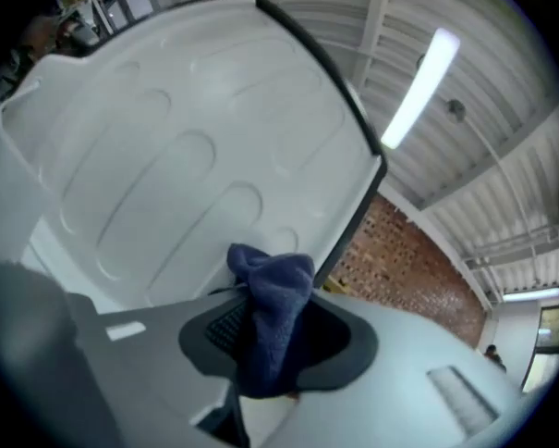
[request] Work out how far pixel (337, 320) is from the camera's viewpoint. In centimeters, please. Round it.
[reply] 7 cm, roughly.
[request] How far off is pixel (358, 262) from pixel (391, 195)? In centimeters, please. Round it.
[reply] About 110 cm apart.
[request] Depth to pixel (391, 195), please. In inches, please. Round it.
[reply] It's 66 in away.
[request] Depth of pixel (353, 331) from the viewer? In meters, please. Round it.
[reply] About 0.05 m.
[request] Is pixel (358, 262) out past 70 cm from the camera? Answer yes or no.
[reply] Yes.
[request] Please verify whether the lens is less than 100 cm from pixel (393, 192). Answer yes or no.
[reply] No.
